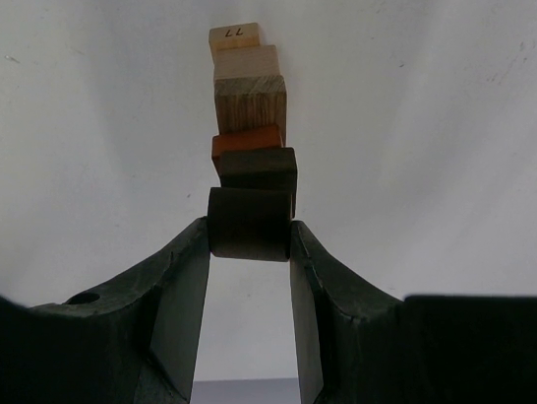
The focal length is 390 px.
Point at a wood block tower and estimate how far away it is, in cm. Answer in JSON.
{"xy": [250, 130], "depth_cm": 16.5}
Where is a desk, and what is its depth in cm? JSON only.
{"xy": [59, 91], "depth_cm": 21.6}
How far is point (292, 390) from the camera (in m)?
0.63
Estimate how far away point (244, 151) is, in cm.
15.5
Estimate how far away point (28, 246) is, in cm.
32.1
